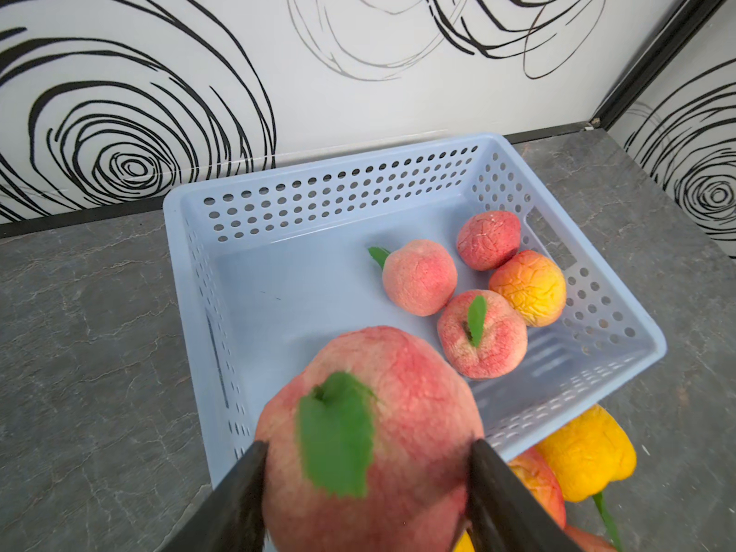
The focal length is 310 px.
(1) How far does the orange-pink peach at pixel column 420, row 277 lie from the point of view of this shot? Reply in plain English.
Solution: Depth: 11 inches.
(2) How do the red peach at pixel column 487, row 361 and the light blue perforated basket compare, which is closer to the camera? Reply in plain English.
Solution: The red peach sits closer.
(3) check: width of the orange-pink peach at pixel column 420, row 277 < 4 inches?
Solution: Yes
